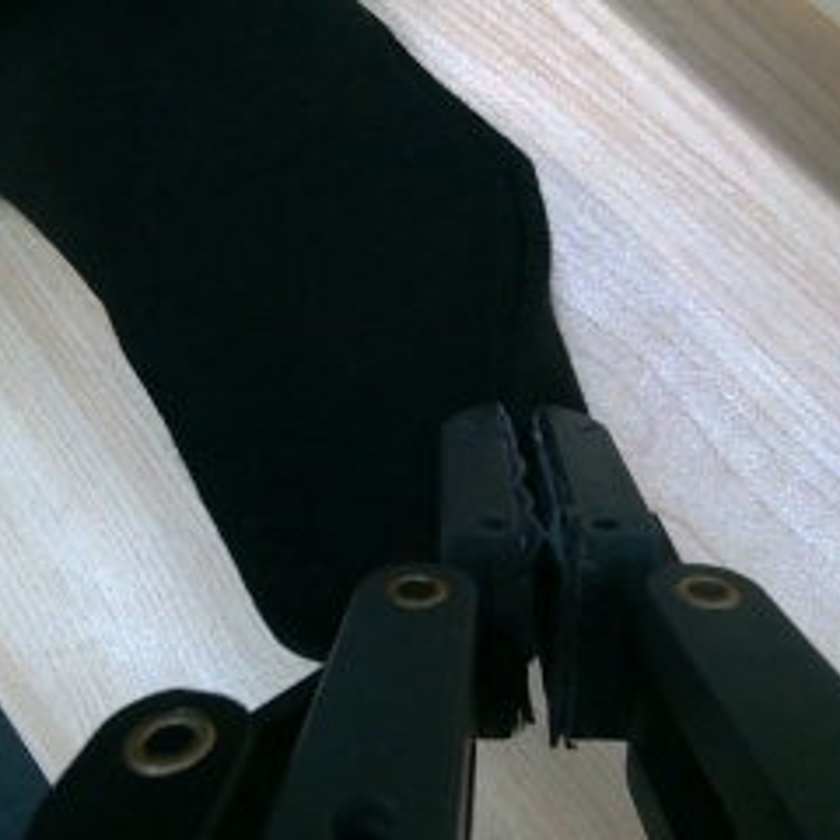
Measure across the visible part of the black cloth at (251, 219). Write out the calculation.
Actual span ≈ 8.2 cm
Opposite edges: (113, 317), (440, 88)
Apparent span = sqrt((440 - 113)^2 + (317 - 88)^2) = 399 px
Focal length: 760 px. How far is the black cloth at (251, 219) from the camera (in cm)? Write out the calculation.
Distance = focal length * actual span / apparent span = 760 * 8.2 / 399 = 15.6 cm
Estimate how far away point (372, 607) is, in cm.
6.7
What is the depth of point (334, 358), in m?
0.140
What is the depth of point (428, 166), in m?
0.143
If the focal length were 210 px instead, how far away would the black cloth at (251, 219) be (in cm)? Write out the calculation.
Distance = focal length * actual span / apparent span = 210 * 8.2 / 399 = 4.3 cm
